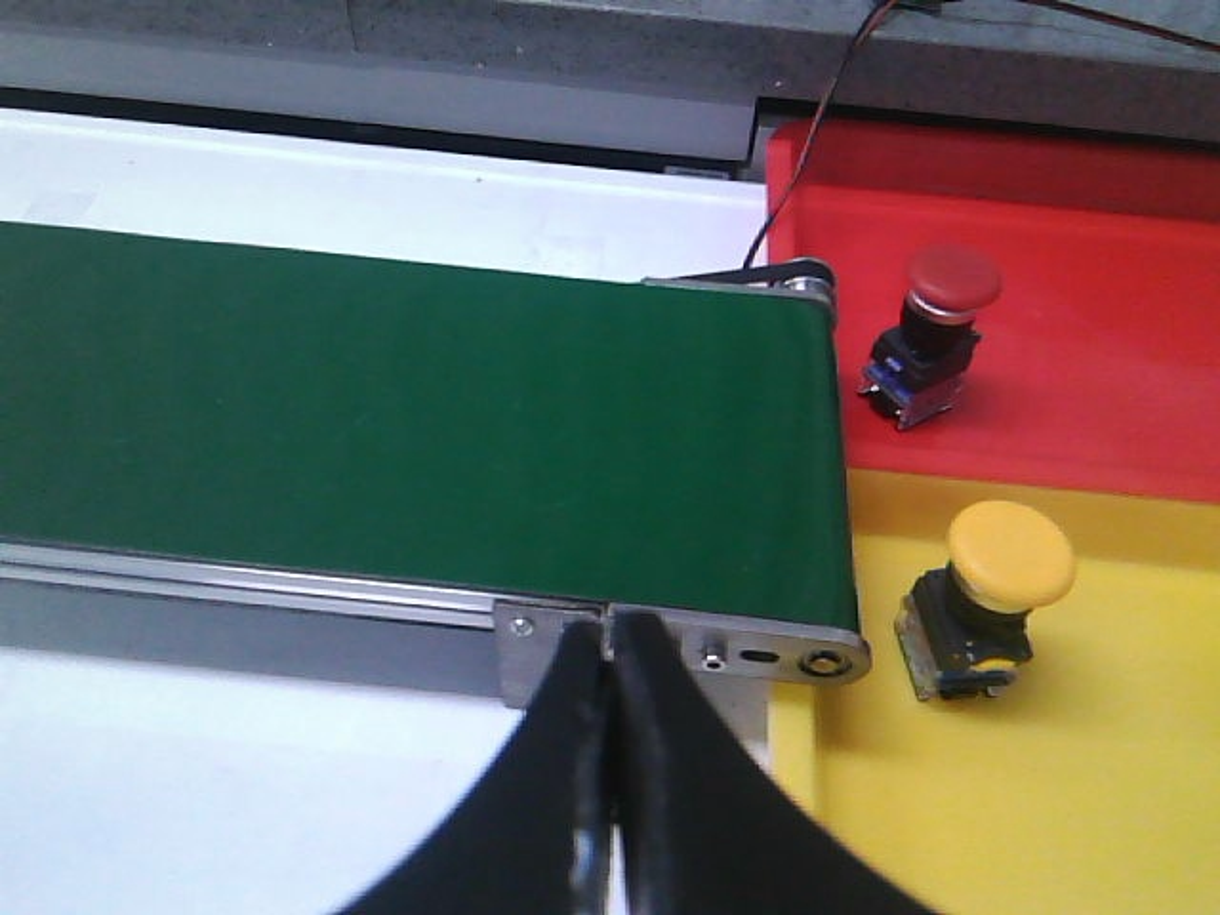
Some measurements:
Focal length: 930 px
[request] If you read the photo like a line of English text, does the red tray at 1091,391 come before or after the middle?
[reply] after
[request] Which side of the yellow button at 1011,553 would you tap to send it away from the middle of the picture, right or left?
[reply] left
